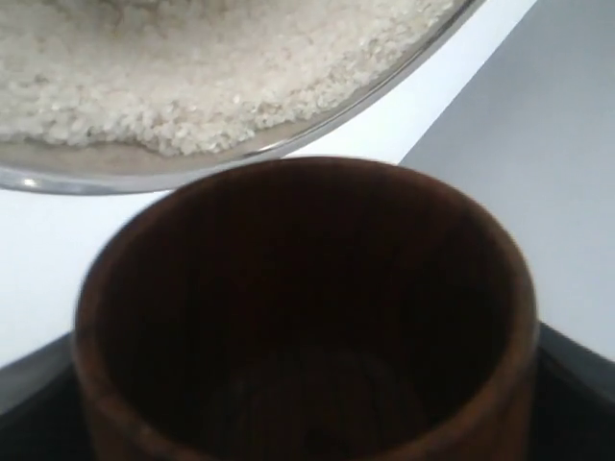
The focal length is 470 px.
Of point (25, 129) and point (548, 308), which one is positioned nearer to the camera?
point (25, 129)

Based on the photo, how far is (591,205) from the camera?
0.350m

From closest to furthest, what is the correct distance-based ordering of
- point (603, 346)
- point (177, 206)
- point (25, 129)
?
1. point (177, 206)
2. point (25, 129)
3. point (603, 346)

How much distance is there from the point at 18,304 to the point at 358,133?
218 millimetres

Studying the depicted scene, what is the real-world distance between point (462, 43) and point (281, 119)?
179 millimetres

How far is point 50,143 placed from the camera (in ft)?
0.412

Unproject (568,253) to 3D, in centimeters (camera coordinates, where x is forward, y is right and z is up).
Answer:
(36.3, 19.9, -3.2)

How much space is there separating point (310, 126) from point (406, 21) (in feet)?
0.170

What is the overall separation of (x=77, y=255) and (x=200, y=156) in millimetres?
114

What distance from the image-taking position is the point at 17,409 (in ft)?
0.223

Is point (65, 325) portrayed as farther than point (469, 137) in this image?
No

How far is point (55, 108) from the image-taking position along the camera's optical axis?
121 millimetres

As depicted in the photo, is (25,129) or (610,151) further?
(610,151)

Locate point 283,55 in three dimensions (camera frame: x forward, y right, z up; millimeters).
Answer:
(154, -7, 50)

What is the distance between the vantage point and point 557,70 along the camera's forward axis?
354mm

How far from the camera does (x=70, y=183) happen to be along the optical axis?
0.133m

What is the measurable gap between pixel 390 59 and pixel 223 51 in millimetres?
74

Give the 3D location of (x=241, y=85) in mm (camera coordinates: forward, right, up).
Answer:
(154, -21, 40)

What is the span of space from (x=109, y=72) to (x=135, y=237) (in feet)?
0.195

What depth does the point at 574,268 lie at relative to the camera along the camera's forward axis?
362 millimetres

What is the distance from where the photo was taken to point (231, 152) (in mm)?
171

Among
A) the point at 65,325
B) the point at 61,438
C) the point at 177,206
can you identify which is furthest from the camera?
the point at 65,325

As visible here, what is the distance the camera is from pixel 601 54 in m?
0.335
